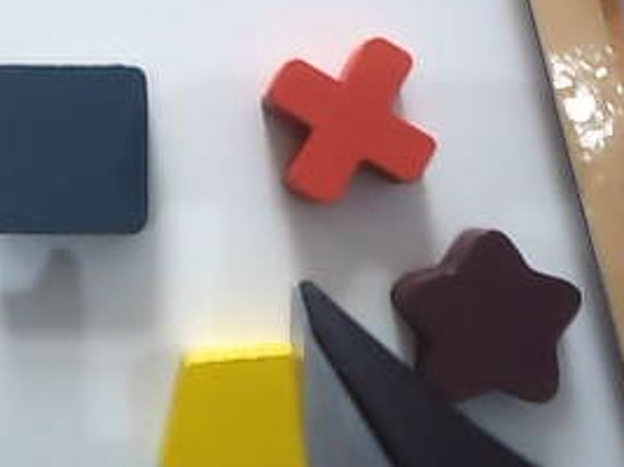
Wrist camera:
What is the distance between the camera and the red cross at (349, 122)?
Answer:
8.6 in
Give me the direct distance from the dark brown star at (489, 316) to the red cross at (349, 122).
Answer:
1.9 in
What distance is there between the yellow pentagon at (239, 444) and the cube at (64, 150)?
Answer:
2.6 in
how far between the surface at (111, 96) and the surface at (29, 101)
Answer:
0.6 in
